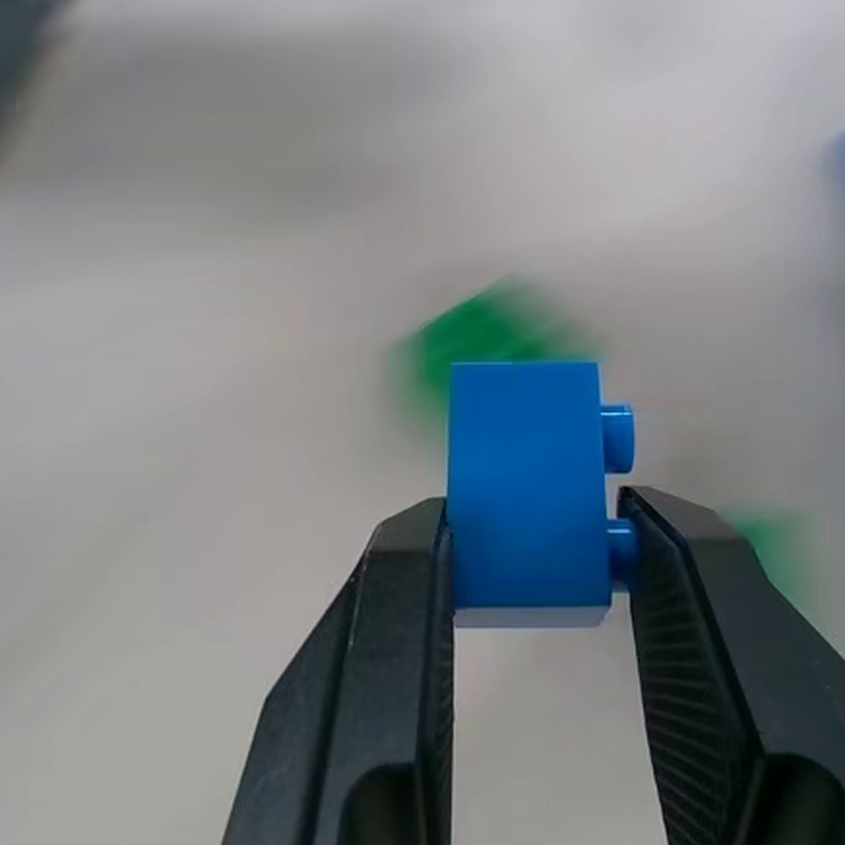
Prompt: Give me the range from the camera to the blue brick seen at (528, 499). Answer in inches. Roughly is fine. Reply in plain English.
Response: In this image, the depth of the blue brick seen at (528, 499) is roughly 4 inches.

